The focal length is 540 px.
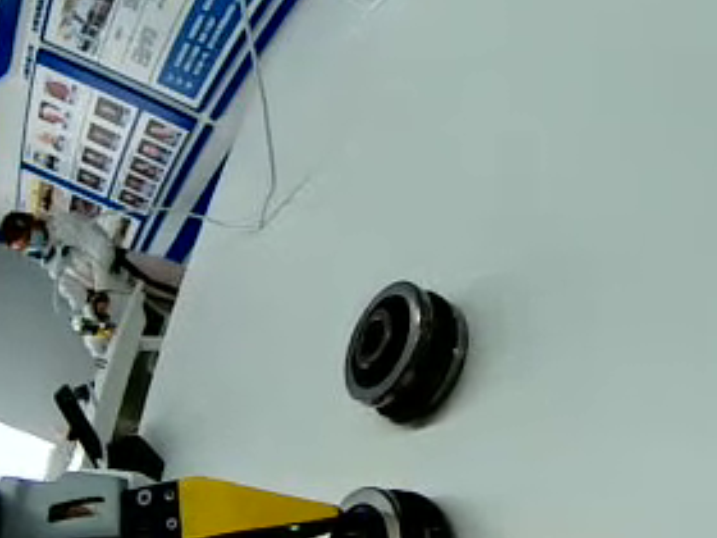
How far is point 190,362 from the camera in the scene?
0.53 meters

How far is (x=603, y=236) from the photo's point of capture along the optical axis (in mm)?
132

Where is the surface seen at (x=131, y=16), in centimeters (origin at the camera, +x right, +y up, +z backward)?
(-113.6, 128.0, -234.0)

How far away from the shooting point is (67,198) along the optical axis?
3.49 metres

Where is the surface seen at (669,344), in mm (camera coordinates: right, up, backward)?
(67, -15, -102)

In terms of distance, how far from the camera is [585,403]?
11.5cm

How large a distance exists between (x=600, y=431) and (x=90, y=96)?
3.27m

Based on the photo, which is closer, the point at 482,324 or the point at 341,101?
the point at 482,324

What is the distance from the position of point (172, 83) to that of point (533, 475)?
298.5cm

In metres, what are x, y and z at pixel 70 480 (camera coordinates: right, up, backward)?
(-0.099, -0.069, -0.155)

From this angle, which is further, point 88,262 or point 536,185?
point 88,262

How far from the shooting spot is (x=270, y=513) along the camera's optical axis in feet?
0.46

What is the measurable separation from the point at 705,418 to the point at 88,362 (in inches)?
179.14

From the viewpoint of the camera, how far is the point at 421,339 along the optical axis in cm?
15.6

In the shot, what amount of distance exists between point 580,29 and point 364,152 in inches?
6.59

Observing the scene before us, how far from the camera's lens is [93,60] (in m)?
2.55

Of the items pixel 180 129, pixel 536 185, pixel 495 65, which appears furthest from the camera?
pixel 180 129

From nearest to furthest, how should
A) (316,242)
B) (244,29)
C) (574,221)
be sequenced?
1. (574,221)
2. (316,242)
3. (244,29)

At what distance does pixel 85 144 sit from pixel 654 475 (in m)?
3.57

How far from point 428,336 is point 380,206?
0.12m

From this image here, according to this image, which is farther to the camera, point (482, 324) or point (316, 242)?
point (316, 242)

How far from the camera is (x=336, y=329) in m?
0.25

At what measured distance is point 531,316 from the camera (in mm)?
145
